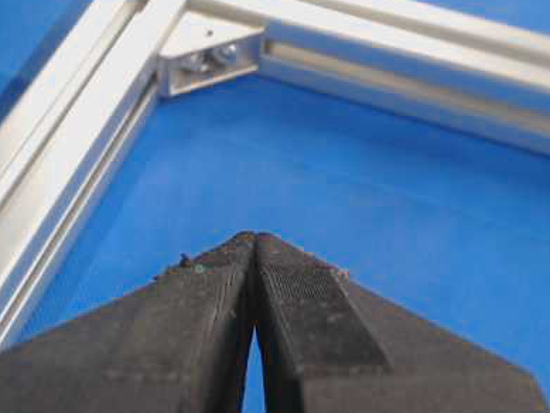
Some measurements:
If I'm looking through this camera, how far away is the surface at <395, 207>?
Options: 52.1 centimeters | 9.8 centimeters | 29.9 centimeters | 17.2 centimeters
29.9 centimeters
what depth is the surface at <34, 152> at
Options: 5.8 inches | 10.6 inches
10.6 inches
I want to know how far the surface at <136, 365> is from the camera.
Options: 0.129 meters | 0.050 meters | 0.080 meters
0.080 meters
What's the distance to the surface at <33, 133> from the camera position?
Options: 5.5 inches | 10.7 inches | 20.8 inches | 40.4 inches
10.7 inches
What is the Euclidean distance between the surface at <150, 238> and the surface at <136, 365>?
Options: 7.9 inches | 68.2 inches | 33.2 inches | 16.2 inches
7.9 inches
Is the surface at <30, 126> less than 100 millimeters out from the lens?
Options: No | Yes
No
